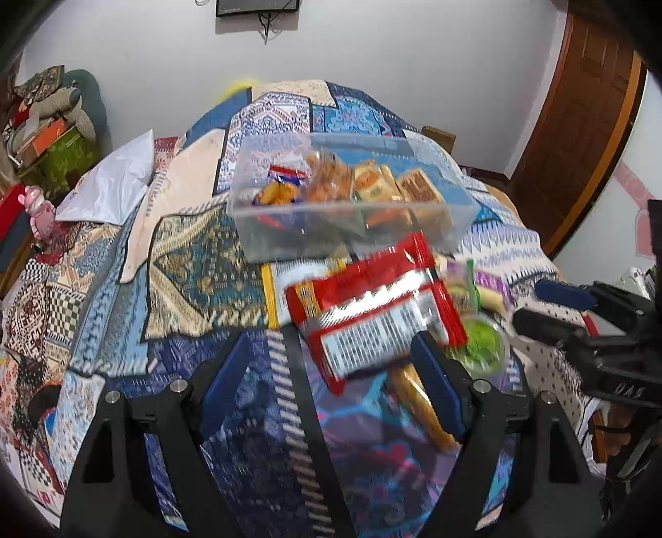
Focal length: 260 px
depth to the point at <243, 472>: 4.9 in
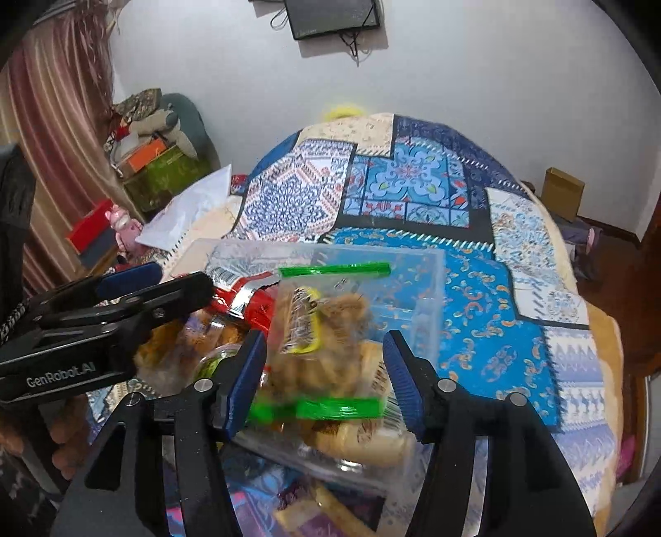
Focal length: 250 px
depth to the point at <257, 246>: 9.2 in
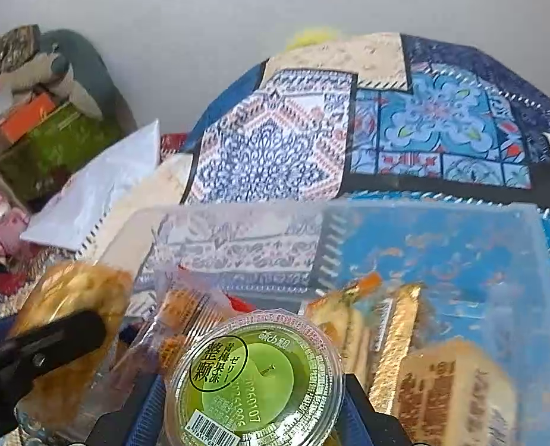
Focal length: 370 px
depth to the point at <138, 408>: 3.3 in
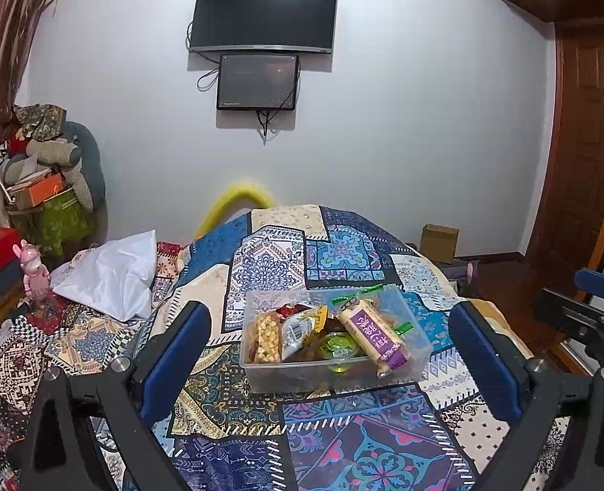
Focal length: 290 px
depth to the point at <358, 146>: 58.8 in
